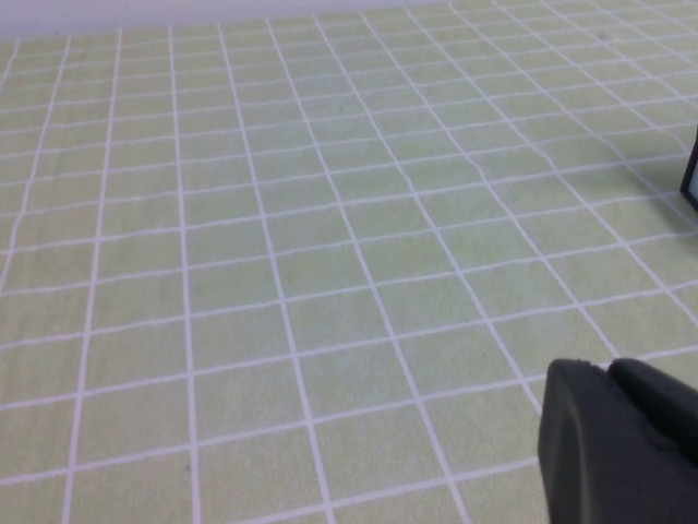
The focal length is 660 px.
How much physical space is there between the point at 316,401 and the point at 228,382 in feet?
0.139

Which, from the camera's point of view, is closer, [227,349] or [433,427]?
[433,427]

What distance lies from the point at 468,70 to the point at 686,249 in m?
0.266

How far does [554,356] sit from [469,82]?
30.4cm

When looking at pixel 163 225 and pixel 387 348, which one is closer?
pixel 387 348

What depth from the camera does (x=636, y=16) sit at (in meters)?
0.647

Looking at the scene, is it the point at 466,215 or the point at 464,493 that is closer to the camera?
the point at 464,493

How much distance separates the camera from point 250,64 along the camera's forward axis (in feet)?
1.913

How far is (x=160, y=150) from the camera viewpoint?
0.469 metres

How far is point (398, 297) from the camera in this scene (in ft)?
1.110

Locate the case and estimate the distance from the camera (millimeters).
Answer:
(689, 176), 393 millimeters

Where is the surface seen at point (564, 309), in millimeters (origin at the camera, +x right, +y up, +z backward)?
(108, -19, -326)

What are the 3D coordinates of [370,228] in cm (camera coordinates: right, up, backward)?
(1.5, 2.5, -38.5)

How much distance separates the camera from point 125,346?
1.048 ft

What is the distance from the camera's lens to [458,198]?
1.332 feet

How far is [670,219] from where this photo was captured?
380 mm

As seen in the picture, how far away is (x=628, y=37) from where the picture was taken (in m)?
0.603

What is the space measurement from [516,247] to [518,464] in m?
0.141
